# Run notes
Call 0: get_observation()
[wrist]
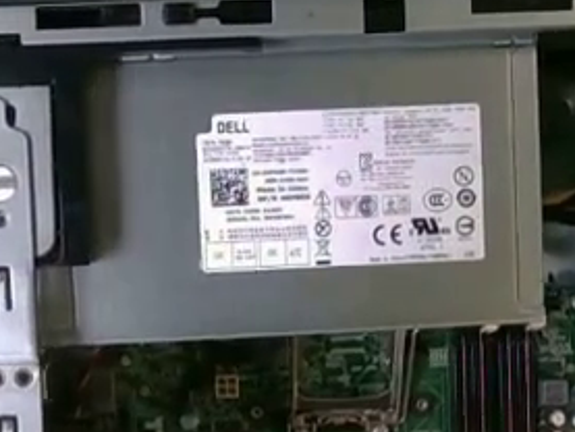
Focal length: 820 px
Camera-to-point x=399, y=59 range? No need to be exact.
About 23 centimetres.
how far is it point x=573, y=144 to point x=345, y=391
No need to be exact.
About 15 centimetres.
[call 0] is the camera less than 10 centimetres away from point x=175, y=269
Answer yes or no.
No.
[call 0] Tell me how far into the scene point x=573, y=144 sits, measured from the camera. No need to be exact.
About 40 centimetres.
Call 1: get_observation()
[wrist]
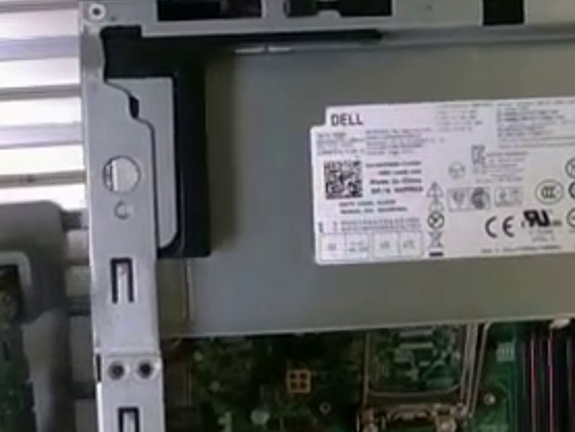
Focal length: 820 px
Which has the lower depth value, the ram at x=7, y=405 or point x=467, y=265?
Point x=467, y=265.
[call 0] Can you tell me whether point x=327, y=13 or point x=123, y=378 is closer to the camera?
Point x=327, y=13.
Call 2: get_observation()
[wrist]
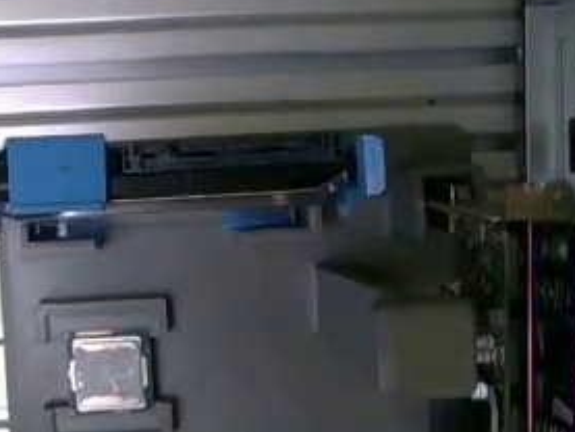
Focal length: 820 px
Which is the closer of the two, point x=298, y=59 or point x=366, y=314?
Point x=366, y=314.
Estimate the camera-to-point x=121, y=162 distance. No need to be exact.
About 22 centimetres.
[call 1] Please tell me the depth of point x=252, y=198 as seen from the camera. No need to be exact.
About 22 centimetres.
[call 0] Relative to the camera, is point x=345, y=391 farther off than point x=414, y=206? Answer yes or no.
Yes.
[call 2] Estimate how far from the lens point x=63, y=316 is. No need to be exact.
About 35 centimetres.
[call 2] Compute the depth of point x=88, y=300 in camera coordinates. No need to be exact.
About 36 centimetres.
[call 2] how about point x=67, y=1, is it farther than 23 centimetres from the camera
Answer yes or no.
Yes.
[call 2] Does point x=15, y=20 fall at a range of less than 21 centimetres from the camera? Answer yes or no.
No.
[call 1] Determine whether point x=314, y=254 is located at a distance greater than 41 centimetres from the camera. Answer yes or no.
No.
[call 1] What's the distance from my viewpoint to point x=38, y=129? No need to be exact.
About 36 centimetres.
